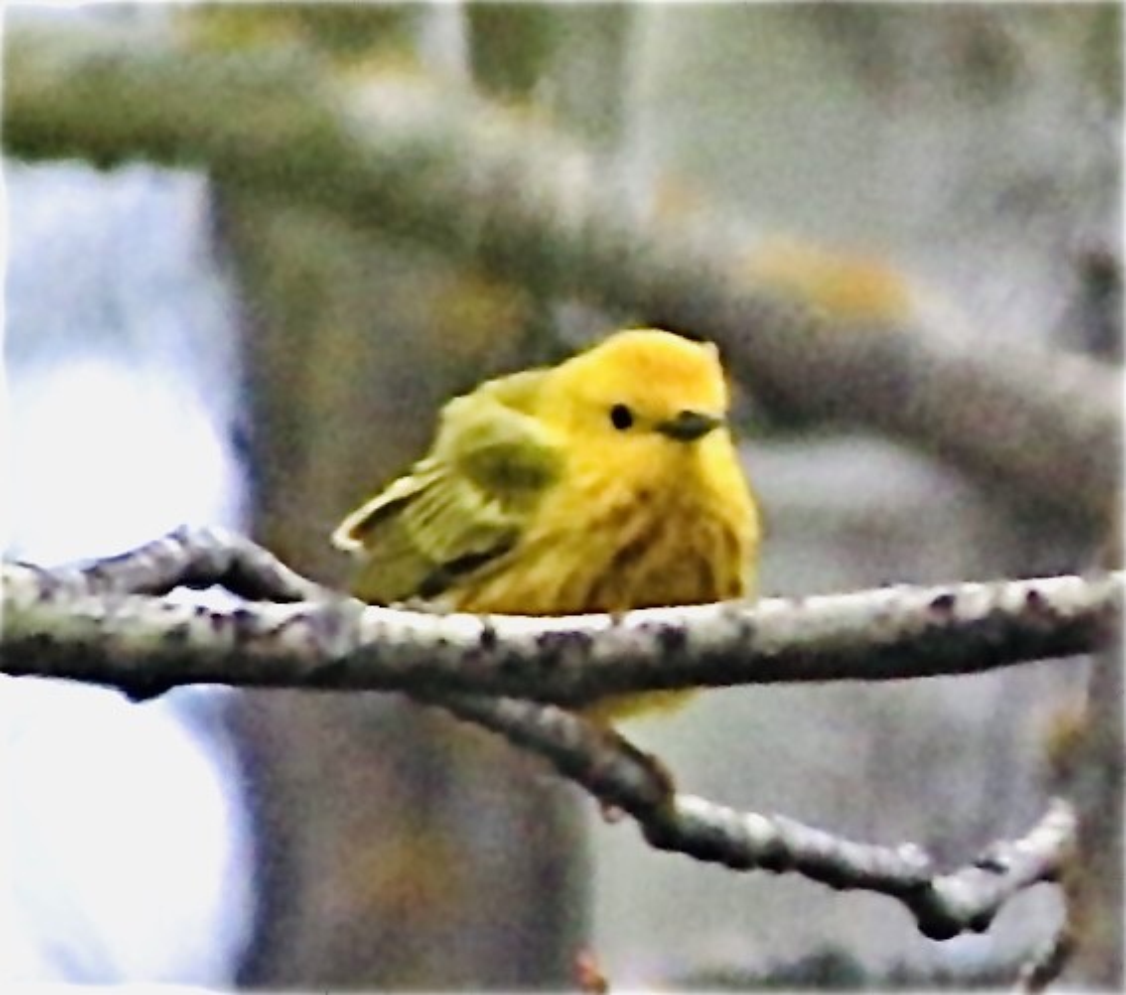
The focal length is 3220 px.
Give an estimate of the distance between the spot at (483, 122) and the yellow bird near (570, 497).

70 mm.

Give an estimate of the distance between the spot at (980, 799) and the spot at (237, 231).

161 mm.

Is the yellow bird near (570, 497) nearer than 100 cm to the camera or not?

Yes.

